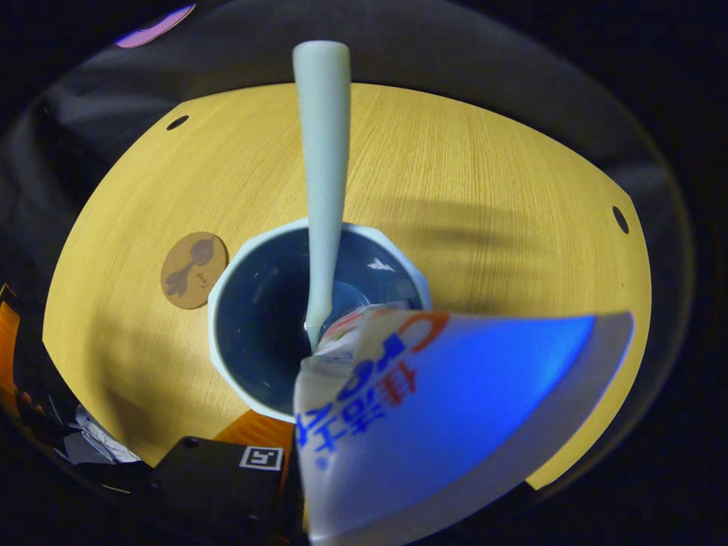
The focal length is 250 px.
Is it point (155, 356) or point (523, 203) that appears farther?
point (523, 203)

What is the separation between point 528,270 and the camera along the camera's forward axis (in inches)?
8.24

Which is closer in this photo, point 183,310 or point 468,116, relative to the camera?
point 183,310

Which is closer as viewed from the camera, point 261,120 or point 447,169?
point 447,169

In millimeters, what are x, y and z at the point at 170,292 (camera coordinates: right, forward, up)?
(-197, 193, -22)

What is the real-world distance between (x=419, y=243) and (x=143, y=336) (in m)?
0.311

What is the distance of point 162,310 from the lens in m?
0.189

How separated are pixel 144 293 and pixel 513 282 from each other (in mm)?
393

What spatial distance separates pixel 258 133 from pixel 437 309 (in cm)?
33.9

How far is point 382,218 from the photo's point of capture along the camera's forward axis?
0.224 metres

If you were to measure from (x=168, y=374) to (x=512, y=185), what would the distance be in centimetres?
45.5

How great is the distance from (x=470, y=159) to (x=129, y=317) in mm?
470

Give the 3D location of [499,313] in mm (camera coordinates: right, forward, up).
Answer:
(126, 197, -40)

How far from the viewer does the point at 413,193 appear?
0.233m

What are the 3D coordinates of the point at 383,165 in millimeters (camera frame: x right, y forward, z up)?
(25, 245, 133)

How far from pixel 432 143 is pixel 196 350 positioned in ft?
1.222

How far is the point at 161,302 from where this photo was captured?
0.191 metres

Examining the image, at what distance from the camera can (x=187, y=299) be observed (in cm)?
19.1

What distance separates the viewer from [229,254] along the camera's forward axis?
21.0 cm

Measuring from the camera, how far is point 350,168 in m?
0.244

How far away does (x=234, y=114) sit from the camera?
0.294 meters
